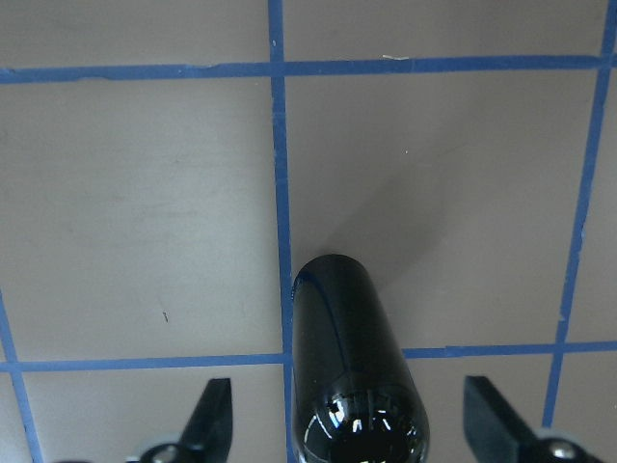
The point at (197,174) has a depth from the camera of 0.34 m.
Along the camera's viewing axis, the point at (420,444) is 0.20 m out.
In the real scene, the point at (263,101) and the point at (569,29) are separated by 0.23 m, point to point.
